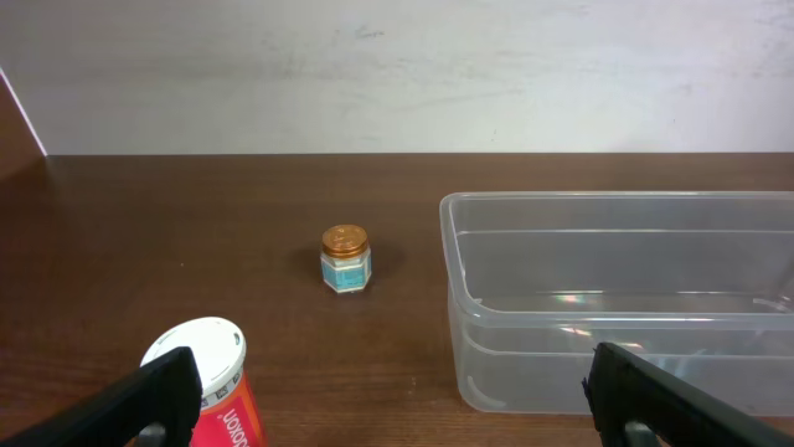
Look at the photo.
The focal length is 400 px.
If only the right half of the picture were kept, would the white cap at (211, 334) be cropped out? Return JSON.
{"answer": "yes"}
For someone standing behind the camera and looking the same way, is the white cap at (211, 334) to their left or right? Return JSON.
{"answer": "left"}
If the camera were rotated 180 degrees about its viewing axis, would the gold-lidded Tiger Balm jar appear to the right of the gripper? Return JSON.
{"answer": "yes"}
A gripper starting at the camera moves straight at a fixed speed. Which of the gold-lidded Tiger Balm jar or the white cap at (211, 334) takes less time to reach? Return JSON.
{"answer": "the white cap"}
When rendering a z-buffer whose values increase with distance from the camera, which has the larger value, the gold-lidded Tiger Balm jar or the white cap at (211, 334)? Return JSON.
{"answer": "the gold-lidded Tiger Balm jar"}
